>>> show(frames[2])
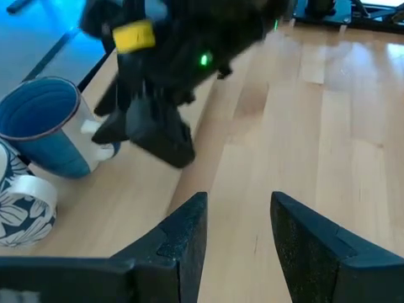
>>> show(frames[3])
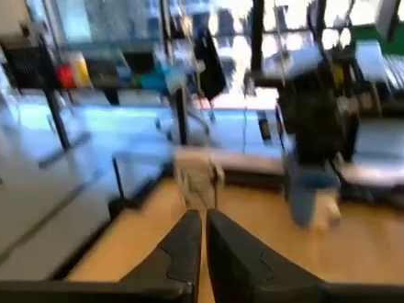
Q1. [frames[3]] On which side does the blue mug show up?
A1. Right.

